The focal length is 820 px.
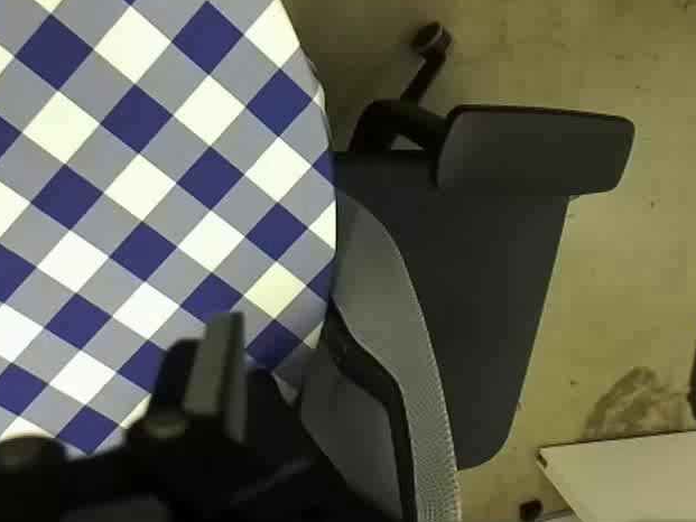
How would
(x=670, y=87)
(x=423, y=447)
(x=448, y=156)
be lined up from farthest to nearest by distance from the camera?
(x=670, y=87), (x=448, y=156), (x=423, y=447)

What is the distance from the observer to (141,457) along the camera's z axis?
0.360ft

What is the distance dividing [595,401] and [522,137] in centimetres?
107.8

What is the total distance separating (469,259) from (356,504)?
2.845 ft

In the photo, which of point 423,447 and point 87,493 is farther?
point 423,447

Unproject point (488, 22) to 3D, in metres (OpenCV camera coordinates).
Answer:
(0.214, -0.366, 1.269)

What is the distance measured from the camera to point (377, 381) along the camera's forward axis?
518 millimetres

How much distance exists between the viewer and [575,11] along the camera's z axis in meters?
1.31

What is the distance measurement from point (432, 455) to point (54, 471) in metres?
0.41

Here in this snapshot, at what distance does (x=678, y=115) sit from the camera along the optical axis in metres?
1.45

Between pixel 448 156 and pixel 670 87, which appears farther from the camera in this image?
pixel 670 87

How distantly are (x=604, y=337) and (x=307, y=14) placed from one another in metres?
0.89

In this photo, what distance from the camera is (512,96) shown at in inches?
52.74

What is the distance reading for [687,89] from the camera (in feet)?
4.70

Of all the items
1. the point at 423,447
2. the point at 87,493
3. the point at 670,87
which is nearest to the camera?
the point at 87,493

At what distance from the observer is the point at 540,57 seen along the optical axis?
1323 millimetres

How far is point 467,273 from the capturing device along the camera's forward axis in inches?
37.72

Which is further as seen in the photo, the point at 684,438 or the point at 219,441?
the point at 684,438

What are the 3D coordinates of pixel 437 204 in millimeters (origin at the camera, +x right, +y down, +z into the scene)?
(98, -62, 907)

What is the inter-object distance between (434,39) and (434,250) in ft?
1.37

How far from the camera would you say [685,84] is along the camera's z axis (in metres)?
1.43

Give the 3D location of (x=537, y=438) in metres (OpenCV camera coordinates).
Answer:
(0.390, 0.368, 1.726)

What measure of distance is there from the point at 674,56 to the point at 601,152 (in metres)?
0.68
